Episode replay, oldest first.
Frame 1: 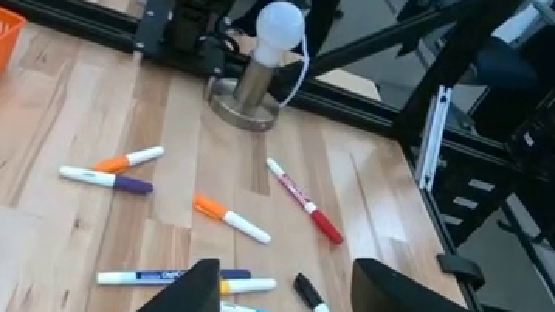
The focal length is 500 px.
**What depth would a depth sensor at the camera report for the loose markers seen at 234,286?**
Roughly 17.2 inches.

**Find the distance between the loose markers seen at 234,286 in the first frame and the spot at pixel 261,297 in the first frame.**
My estimate is 1.1 inches.

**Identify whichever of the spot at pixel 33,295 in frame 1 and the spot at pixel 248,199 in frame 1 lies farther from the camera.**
The spot at pixel 248,199 in frame 1.

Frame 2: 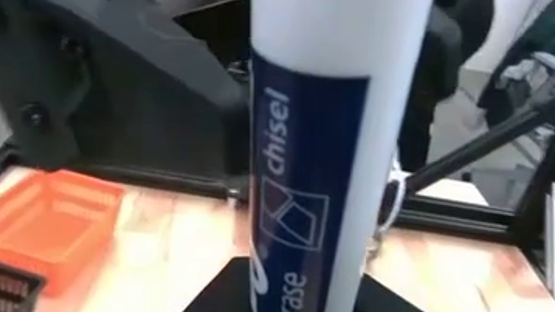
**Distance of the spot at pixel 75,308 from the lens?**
I'd estimate 18.1 inches.

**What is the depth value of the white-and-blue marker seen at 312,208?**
I'd estimate 2.4 inches.

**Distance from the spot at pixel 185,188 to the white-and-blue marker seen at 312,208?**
I'd say 25.3 inches.

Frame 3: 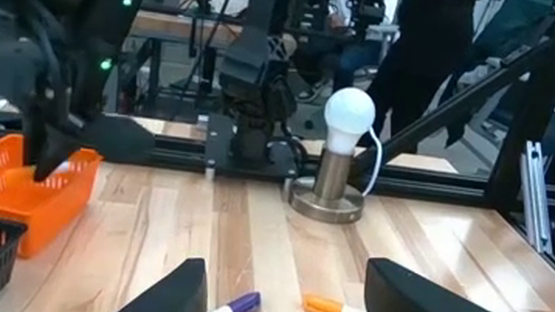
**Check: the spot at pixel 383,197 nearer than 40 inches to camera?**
Yes

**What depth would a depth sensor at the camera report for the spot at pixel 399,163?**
Somewhere near 31.6 inches.

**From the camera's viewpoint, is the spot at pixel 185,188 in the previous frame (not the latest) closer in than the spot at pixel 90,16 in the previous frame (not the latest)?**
No

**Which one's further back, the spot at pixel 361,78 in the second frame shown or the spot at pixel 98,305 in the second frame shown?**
It would be the spot at pixel 98,305 in the second frame shown.

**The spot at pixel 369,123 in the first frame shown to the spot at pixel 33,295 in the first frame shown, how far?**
My estimate is 21.7 inches.

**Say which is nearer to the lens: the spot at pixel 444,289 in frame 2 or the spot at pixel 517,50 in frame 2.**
The spot at pixel 444,289 in frame 2 sits closer.

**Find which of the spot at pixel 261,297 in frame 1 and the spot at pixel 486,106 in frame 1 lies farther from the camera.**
the spot at pixel 486,106 in frame 1

